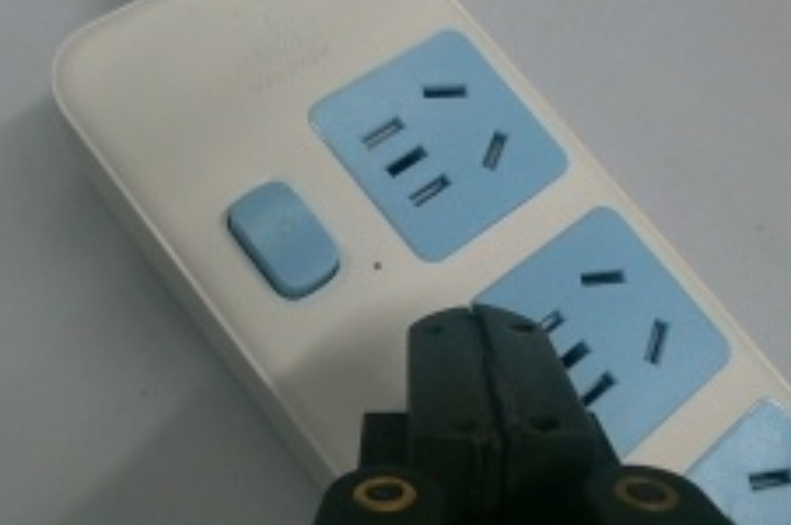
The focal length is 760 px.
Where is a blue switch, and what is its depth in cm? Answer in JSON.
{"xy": [278, 229], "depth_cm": 12.0}
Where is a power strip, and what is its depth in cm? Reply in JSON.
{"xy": [351, 180], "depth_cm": 12.6}
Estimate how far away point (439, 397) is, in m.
0.082
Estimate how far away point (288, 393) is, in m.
0.116
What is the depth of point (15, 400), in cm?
13.3
